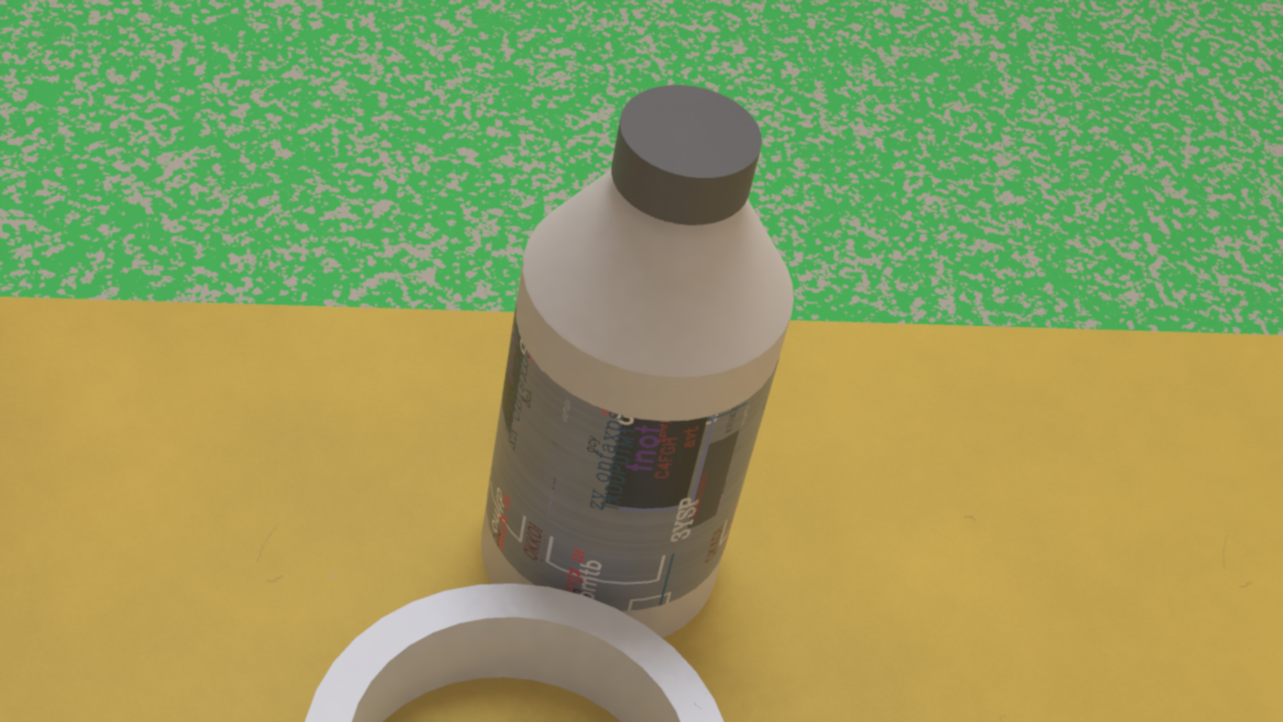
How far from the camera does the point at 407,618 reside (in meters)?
0.47

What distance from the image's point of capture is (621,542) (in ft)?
1.55

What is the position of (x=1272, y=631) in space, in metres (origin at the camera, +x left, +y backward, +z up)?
(-0.166, -0.539, -0.071)

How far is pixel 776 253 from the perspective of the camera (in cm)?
45.6

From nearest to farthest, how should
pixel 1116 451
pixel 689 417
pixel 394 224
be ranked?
1. pixel 689 417
2. pixel 1116 451
3. pixel 394 224

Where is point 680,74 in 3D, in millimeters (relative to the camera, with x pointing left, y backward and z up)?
(-39, -2033, 284)

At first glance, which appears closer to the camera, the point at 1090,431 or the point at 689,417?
the point at 689,417

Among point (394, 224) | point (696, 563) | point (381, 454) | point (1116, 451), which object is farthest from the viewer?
point (394, 224)

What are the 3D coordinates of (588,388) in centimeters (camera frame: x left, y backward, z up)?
(1.1, -44.2, -0.6)

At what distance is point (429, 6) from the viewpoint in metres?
2.05

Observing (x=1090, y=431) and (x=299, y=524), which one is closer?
(x=299, y=524)

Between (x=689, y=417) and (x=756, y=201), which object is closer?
(x=689, y=417)

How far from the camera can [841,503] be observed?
548 millimetres

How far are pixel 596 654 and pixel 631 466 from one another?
5.2cm

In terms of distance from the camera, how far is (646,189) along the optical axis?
0.42 m

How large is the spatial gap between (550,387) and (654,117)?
65 mm

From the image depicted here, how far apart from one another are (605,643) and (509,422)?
0.06m

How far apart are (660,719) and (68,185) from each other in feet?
4.69

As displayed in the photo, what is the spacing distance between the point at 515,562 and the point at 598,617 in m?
0.03

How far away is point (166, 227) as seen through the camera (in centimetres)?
177.1

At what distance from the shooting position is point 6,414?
1.724 feet

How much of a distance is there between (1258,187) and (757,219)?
1.71 m

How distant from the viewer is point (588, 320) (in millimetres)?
435
